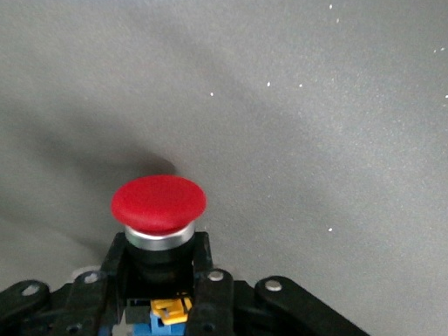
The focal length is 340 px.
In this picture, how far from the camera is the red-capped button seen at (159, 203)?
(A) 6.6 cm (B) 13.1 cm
B

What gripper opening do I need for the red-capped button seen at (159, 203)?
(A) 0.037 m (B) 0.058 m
A

